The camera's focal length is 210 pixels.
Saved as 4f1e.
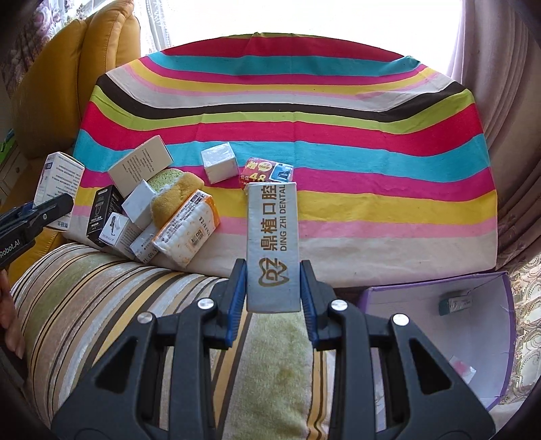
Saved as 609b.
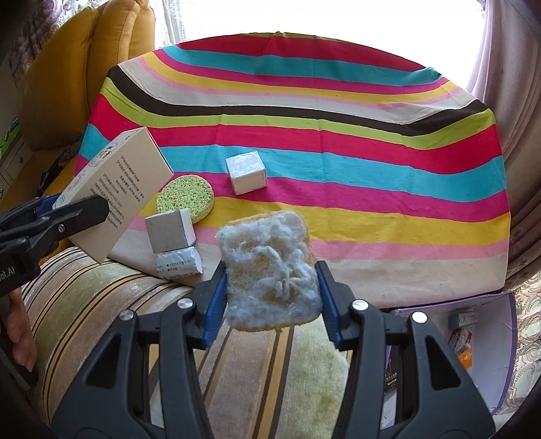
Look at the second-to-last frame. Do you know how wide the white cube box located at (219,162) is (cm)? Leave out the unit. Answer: 4.3
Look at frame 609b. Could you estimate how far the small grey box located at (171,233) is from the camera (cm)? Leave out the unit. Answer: 19.3
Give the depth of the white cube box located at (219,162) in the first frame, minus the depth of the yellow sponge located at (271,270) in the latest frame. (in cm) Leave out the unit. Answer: 16.0
